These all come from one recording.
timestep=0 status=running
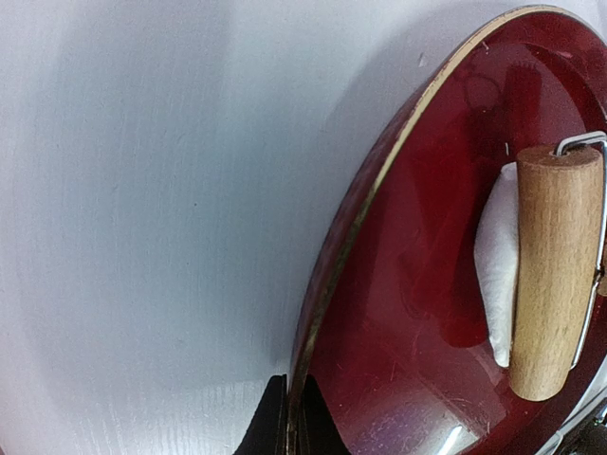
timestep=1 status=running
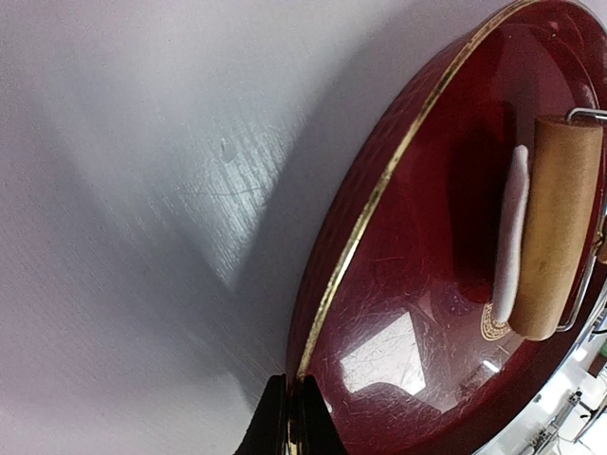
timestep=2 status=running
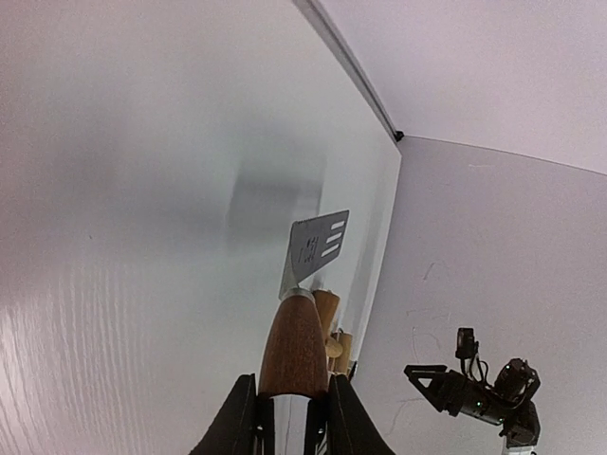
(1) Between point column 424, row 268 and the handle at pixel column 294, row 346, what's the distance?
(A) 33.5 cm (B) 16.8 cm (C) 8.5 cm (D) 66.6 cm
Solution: D
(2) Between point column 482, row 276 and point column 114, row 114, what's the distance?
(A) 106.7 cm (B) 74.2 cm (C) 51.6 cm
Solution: B
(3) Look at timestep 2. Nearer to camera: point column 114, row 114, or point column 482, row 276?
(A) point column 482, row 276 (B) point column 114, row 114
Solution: B
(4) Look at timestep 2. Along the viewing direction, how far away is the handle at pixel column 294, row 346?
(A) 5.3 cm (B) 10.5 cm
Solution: B
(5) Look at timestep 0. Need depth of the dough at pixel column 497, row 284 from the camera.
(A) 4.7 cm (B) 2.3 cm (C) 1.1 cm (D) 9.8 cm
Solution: D
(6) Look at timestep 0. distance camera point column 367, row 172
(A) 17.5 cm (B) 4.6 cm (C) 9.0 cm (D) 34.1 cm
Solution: C
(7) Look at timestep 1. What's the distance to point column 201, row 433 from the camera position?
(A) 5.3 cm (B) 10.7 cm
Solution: B
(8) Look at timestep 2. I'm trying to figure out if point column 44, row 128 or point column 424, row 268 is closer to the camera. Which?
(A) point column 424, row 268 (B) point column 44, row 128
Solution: B
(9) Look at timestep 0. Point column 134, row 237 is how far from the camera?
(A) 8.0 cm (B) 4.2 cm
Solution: A
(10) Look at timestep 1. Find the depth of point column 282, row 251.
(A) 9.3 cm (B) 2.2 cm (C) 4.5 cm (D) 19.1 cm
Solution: A
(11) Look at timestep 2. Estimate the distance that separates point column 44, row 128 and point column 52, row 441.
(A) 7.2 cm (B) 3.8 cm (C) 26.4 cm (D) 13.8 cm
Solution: D
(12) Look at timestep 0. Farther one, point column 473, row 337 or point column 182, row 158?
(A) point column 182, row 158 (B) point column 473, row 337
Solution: B
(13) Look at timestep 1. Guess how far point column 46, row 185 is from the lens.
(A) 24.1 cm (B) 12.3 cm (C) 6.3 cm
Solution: C
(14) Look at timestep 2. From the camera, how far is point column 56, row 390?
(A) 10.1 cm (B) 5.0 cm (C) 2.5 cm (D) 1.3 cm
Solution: A
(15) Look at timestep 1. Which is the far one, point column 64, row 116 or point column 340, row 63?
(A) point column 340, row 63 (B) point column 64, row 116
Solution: A
